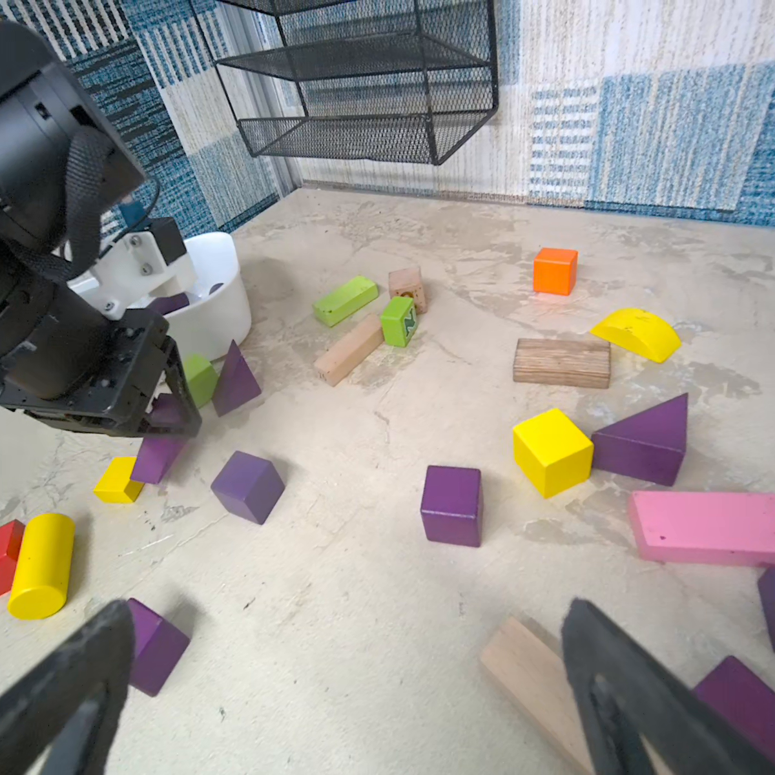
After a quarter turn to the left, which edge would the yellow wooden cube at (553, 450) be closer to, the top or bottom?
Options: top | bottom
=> top
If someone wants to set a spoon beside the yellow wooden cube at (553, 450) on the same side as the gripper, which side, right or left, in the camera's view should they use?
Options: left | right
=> left
